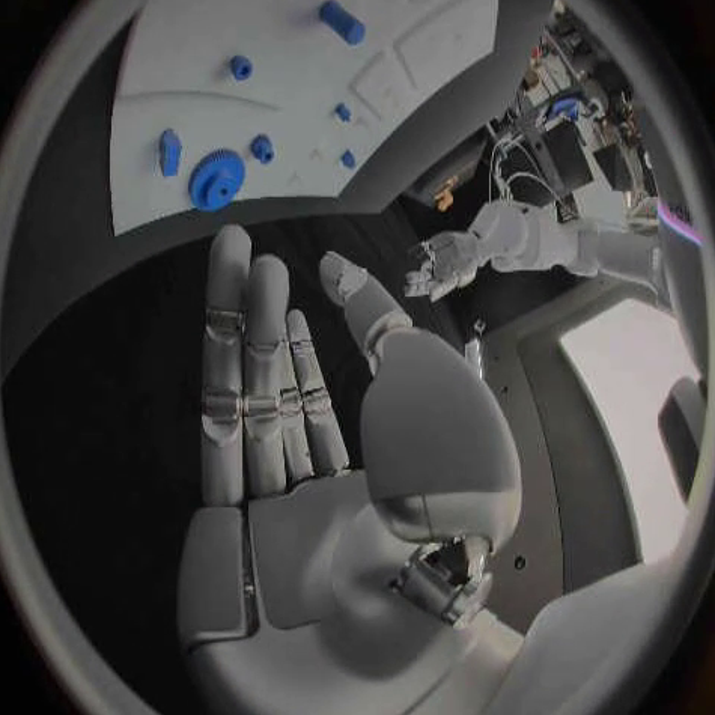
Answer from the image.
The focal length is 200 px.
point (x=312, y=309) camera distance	85 cm.
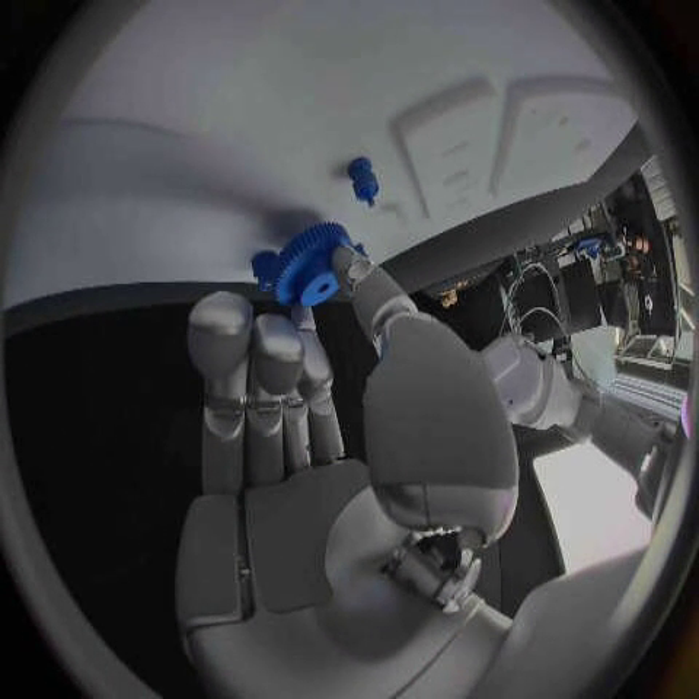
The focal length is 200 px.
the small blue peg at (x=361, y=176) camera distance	9 cm.
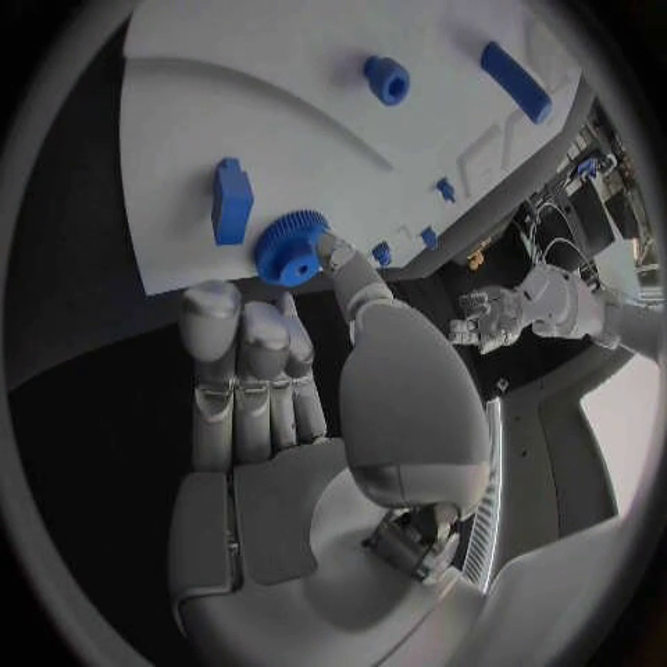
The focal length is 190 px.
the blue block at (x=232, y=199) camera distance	6 cm.
